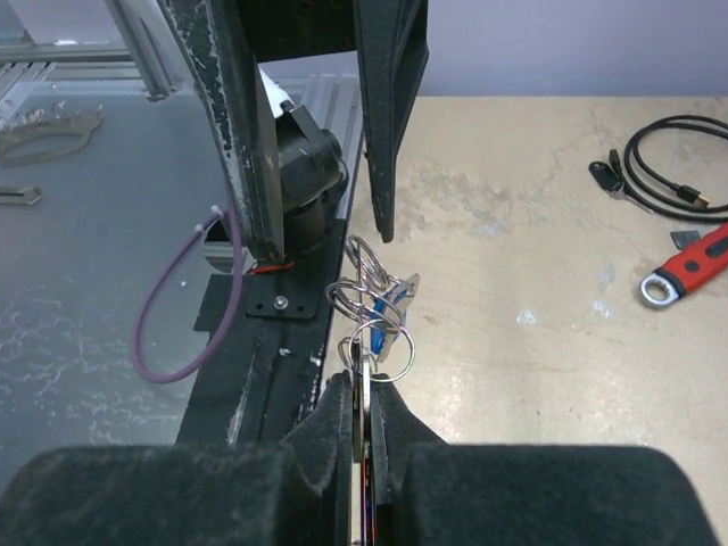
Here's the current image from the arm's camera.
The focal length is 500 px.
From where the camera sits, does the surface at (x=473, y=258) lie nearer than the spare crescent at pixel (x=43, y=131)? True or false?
true

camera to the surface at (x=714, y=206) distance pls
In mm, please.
approx. 507 mm

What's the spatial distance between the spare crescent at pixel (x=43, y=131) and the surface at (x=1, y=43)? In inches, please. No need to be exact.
approx. 17 in

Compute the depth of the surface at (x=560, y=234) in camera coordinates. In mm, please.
approx. 505 mm

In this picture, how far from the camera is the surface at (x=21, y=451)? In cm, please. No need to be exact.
approx. 41 cm

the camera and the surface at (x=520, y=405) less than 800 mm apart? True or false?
true

